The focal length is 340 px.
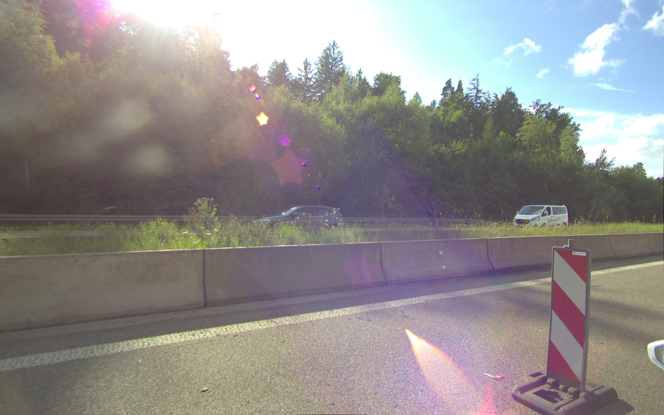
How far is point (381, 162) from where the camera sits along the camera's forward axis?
3330 centimetres

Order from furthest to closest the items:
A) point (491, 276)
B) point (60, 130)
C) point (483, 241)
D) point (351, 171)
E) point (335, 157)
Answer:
point (351, 171) → point (335, 157) → point (60, 130) → point (483, 241) → point (491, 276)

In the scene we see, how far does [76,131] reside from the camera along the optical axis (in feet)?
68.5

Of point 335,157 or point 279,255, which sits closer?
point 279,255

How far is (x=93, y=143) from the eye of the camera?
21.2 metres

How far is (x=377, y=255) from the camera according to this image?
23.5 feet

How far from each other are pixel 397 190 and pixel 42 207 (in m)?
29.6

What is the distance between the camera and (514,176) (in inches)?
1861

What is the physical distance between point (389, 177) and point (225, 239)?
2921 cm

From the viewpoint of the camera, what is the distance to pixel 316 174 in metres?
30.4

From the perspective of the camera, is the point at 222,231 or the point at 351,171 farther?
the point at 351,171

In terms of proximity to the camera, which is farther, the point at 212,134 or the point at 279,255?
the point at 212,134

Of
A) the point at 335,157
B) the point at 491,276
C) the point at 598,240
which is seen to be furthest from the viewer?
the point at 335,157

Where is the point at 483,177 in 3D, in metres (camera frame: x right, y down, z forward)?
(19.26, -4.06, 43.86)

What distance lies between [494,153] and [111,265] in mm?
47356

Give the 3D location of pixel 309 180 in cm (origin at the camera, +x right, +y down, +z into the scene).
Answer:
(-241, -270, 3270)

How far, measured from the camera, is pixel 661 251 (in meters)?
13.9

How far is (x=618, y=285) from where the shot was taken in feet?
22.9

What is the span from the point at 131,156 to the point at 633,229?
2757 cm

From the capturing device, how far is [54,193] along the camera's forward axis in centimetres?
2115

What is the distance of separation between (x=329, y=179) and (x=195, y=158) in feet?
37.6

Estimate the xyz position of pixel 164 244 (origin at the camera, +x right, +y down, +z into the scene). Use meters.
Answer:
(-2.74, 0.54, 5.49)

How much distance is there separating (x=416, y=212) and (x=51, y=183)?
31677mm
